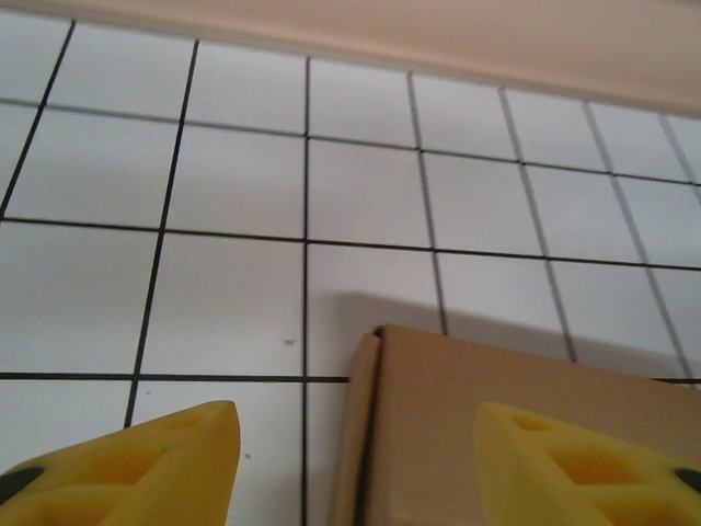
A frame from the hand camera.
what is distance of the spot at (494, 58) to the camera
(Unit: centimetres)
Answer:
about 45.1 centimetres
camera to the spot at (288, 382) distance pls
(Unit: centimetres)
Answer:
about 27.0 centimetres
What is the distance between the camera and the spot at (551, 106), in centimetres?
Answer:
about 44.8 centimetres
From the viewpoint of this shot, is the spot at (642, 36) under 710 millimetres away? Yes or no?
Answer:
yes
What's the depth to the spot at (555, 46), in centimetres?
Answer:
about 44.6 centimetres
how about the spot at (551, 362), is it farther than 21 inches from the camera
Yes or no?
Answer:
no
